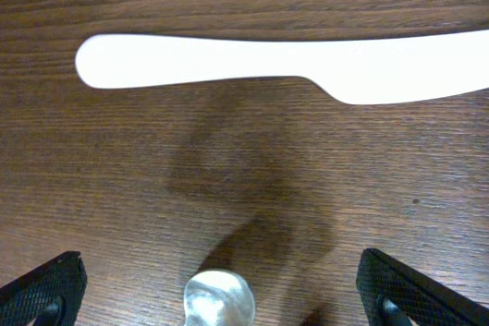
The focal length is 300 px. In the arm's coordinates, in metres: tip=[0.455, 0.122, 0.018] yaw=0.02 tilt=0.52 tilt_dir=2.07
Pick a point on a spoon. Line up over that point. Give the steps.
Spoon: at (219, 302)
Spot straight below the gripper: (237, 246)
Error right in the picture ≈ -0.003 m
Error up in the picture ≈ -0.018 m
Picture right, in the arm's axes = (cos(yaw), sin(yaw)) = (cos(0.02), sin(0.02)) = (1.000, 0.020)
Picture up, in the arm's axes = (-sin(yaw), cos(yaw)) = (-0.020, 1.000)
Move = error right × picture right + error up × picture up = -0.003 × (1.000, 0.020) + (-0.018) × (-0.020, 1.000) = (-0.003, -0.018) m
Goal = tip + move = (0.455, 0.122) + (-0.003, -0.018) = (0.452, 0.104) m
Distance to move = √((-0.003)² + (-0.018)²) = 0.018 m
Lined up before the move (within 0.02 m)? 0.018 < 0.02, so yes
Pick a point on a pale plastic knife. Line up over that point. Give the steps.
Pale plastic knife: at (410, 68)
Spot straight below the gripper: (237, 246)
Error right in the picture ≈ 0.061 m
Error up in the picture ≈ 0.066 m
Picture right, in the arm's axes = (cos(yaw), sin(yaw)) = (cos(0.02), sin(0.02)) = (1.000, 0.020)
Picture up, in the arm's axes = (-sin(yaw), cos(yaw)) = (-0.020, 1.000)
Move = error right × picture right + error up × picture up = 0.061 × (1.000, 0.020) + 0.066 × (-0.020, 1.000) = (0.060, 0.067) m
Goal = tip + move = (0.455, 0.122) + (0.060, 0.067) = (0.515, 0.189) m
Distance to move = √(0.060² + 0.067²) = 0.090 m
Lined up before the move (within 0.02 m)? 0.090 ≥ 0.02, so no
